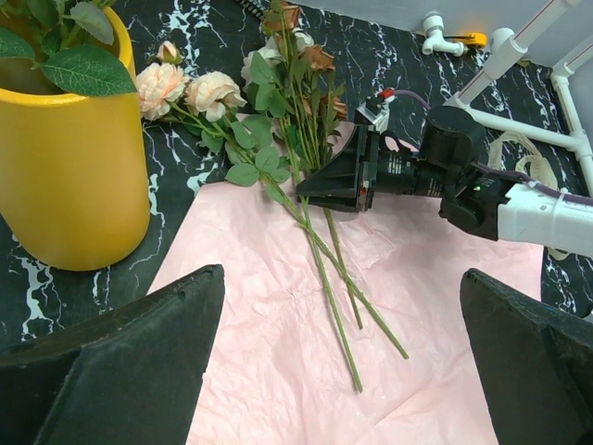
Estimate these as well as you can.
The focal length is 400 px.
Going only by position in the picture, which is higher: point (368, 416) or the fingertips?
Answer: the fingertips
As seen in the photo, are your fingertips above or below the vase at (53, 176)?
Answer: below
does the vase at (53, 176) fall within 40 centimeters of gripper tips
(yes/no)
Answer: yes
